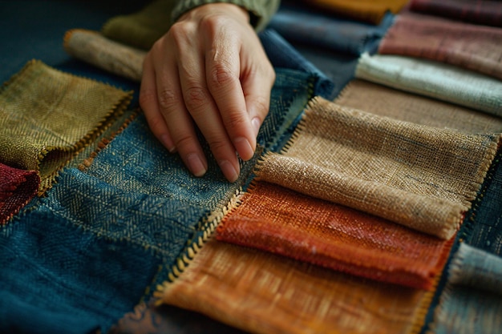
**Question:** What would the fabric swatch located at (384, 167) measure tip to tip? Tell me briefly.
**Answer:** Around 5.3 inches long.

**Question:** how far away is the fabric swatch located at (384, 167) from the camera in this shot
Tell me briefly.
**Answer:** About 16.3 inches.

**Question:** Could you figure out which of the blue denim fabric swatch located at (329, 30) and the rust orange fabric swatch located at (333, 236) is farther away? Tell me briefly.
**Answer:** I'd go with the blue denim fabric swatch.

